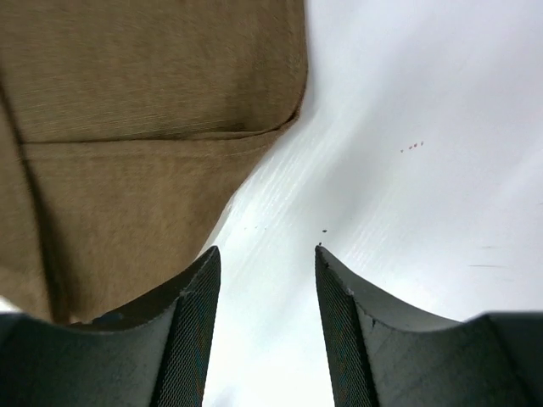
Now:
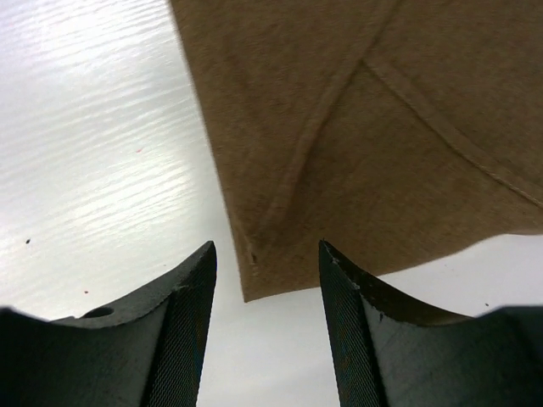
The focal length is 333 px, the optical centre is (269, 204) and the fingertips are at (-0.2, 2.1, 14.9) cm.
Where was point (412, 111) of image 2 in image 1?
[83, 157]
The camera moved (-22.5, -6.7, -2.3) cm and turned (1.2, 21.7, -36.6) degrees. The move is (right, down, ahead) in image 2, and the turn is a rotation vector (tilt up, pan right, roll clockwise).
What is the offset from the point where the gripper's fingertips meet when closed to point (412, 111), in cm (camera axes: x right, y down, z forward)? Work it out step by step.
Match in image 1: (83, 157)
Lens distortion: small
Corrected for the turn = (83, 157) rotated by (-1.2, -21.7, 36.6) degrees = (-29, -31)
Shift in x = -29 - 412 = -441 px
Pixels from centre = -29 - 269 = -298 px
Depth = (focal length × move right - pixels from centre × move ahead) / shift = (333 × (-22.5) - (-298) × (-2.3)) / (-441) = (-7492.5 - 685.4) / (-441) = -8177.9 / (-441) = 18.5 cm
Right of the camera = (x - centre x) × depth / focal length = (412 - 269) × 18.5 / 333 = 7.9 cm
Down from the camera = (y - centre y) × depth / focal length = (111 - 204) × 18.5 / 333 = -5.2 cm
Offset = (right, down, depth) - fingertips = (7.9, -5.2, 18.5) - (-0.2, 2.1, 14.9) = (8.1, -7.3, 3.6) cm
Would the fingertips close on that exact spot? no
